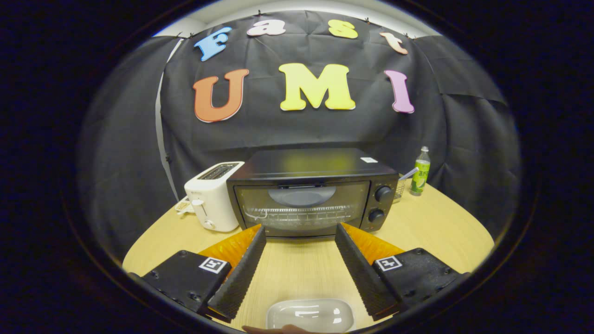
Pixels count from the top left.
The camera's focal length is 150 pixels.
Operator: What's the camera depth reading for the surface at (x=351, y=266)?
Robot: 3.6in
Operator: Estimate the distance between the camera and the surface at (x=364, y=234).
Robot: 4.5in
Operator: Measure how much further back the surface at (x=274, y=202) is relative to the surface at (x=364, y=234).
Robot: 5.7in
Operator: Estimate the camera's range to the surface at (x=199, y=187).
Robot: 11.0in
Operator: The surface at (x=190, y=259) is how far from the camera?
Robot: 2.3in
